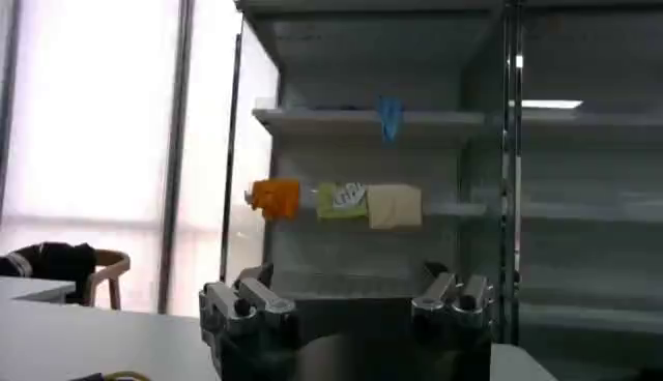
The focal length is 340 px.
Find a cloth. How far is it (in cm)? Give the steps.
Position in the image: (395, 199)
Edge pixels: (369, 207), (421, 205)
Size in pixels = sqrt((421 - 369)**2 + (207 - 205)**2) = 52 px
Actual size ~ 18.7 cm
Distance = focal length * actual size / size in pixels = 340 * 18.7 / 52 = 122.3 cm
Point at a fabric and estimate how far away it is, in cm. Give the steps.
Position in the image: (275, 194)
Edge pixels: (251, 199), (298, 199)
Size in pixels = 298 - 251 = 47 px
Actual size ~ 18.3 cm
Distance = focal length * actual size / size in pixels = 340 * 18.3 / 47 = 132.4 cm
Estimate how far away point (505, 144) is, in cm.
111.1
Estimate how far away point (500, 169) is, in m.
1.12
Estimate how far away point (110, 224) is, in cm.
209.5
